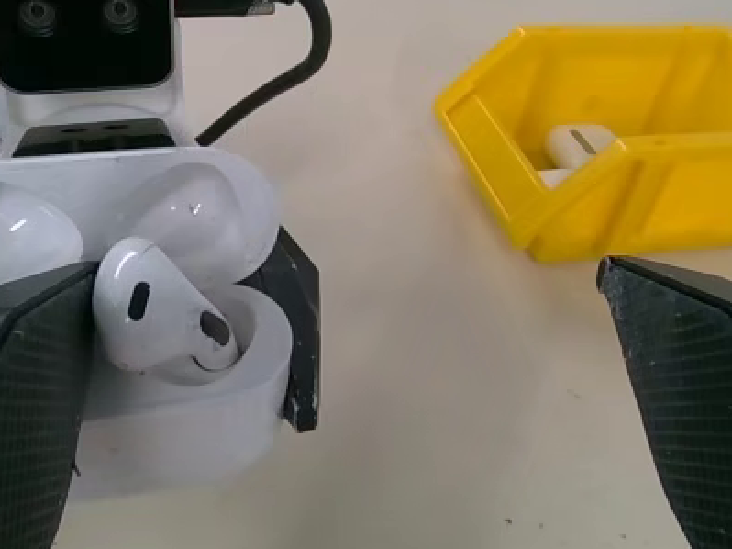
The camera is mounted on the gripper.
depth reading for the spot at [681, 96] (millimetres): 441
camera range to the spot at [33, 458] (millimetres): 74
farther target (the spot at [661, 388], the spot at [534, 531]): spot at [534, 531]
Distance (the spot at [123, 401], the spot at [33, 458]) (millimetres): 23
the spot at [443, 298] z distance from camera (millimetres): 334
